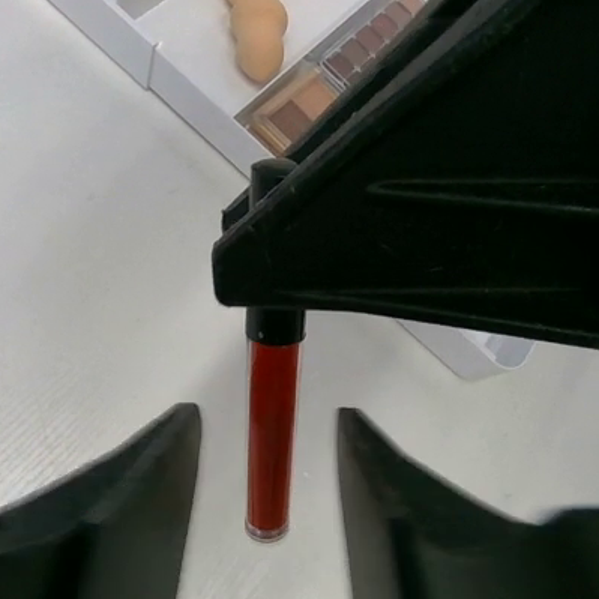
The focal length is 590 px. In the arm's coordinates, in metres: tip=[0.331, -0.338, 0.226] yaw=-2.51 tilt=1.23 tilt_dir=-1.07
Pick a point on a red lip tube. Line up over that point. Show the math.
Red lip tube: at (272, 448)
Spot straight below the gripper: (268, 418)
Gap right in the picture ~ -0.001 m
Gap up in the picture ~ -0.009 m
Picture right, in the arm's axes = (cos(yaw), sin(yaw)) = (cos(-2.51), sin(-2.51)) = (-0.807, -0.590)
Picture up, in the arm's axes = (-sin(yaw), cos(yaw)) = (0.590, -0.807)
Move = gap right * picture right + gap up * picture up = -0.001 * (-0.807, -0.590) + (-0.009) * (0.590, -0.807) = (-0.005, 0.008) m
Target = tip + move = (0.331, -0.338) + (-0.005, 0.008) = (0.326, -0.330) m
Length of the move = sqrt((-0.005)**2 + 0.008**2) = 0.009 m
Lined up before moving (within 0.02 m)? 0.009 < 0.02, so yes
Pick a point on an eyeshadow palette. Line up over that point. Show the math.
Eyeshadow palette: at (334, 80)
Spot straight below the gripper: (268, 418)
Gap right in the picture ~ 0.101 m
Gap up in the picture ~ 0.292 m
Picture right, in the arm's axes = (cos(yaw), sin(yaw)) = (cos(-2.51), sin(-2.51)) = (-0.807, -0.590)
Picture up, in the arm's axes = (-sin(yaw), cos(yaw)) = (0.590, -0.807)
Move = gap right * picture right + gap up * picture up = 0.101 * (-0.807, -0.590) + 0.292 * (0.590, -0.807) = (0.091, -0.295) m
Target = tip + move = (0.331, -0.338) + (0.091, -0.295) = (0.422, -0.633) m
Length of the move = sqrt(0.091**2 + (-0.295)**2) = 0.309 m
Lined up before moving (within 0.02 m)? 0.309 >= 0.02, so no
